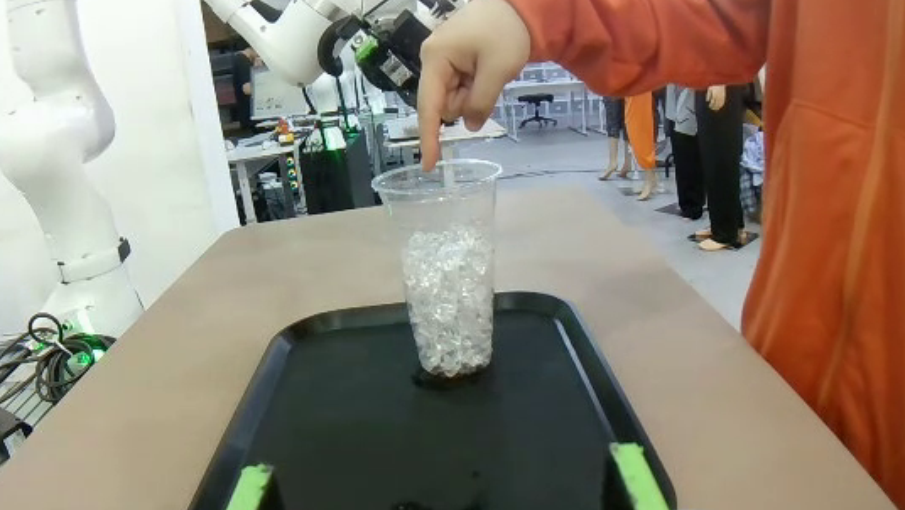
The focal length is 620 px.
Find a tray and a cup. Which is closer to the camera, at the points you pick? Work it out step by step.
Tray: pixel (453, 495), depth ≈ 31.1 cm
Cup: pixel (441, 208), depth ≈ 39.5 cm
Comparison: 31.1 < 39.5
Closer: tray
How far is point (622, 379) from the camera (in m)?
0.385
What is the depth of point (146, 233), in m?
1.928
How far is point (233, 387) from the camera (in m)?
0.468
